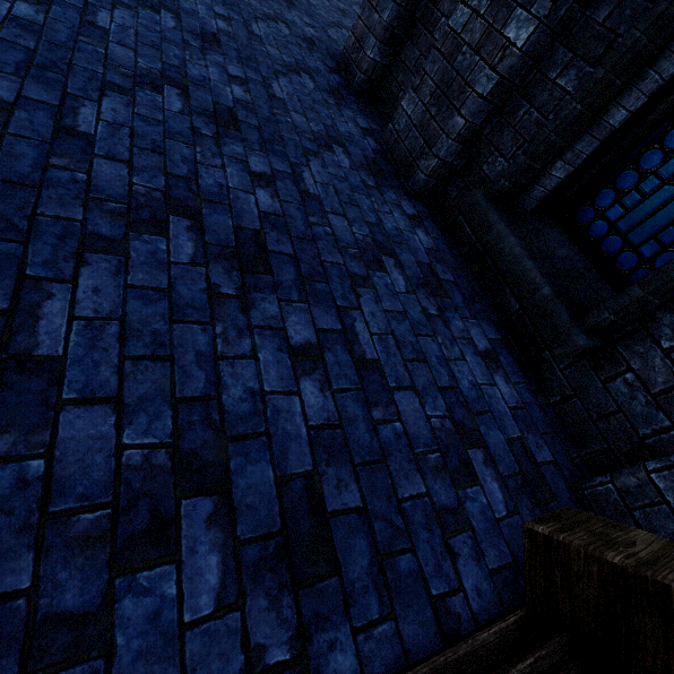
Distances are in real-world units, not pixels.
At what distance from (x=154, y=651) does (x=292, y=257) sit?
6.21ft

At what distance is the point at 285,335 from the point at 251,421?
519mm

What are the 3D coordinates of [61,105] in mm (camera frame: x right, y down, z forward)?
(-1628, -1367, 2077)

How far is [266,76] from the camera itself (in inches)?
145

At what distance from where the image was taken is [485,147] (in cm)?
325

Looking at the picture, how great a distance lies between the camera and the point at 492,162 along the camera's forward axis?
319 cm

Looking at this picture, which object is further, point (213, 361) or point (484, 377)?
point (484, 377)

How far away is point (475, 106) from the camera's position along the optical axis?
3057mm

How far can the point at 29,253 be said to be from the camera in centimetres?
150

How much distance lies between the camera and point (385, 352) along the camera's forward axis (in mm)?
2189

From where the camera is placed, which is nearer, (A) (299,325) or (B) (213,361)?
(B) (213,361)

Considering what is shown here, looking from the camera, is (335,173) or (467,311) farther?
(335,173)

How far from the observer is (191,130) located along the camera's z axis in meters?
2.54

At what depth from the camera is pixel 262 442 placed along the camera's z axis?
153 cm

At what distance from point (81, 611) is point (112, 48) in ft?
11.6

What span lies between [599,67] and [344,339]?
7.60 feet

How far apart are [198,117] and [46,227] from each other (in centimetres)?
161

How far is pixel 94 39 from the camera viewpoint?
2.62m

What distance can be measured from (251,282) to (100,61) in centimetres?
210

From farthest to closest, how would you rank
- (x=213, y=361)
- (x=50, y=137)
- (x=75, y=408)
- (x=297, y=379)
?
(x=50, y=137), (x=297, y=379), (x=213, y=361), (x=75, y=408)

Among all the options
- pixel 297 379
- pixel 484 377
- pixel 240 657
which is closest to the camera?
pixel 240 657

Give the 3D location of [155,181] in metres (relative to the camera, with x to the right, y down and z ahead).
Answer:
(-1.07, -0.92, 2.09)

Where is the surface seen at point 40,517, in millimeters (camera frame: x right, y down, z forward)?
(-894, 542, 1076)
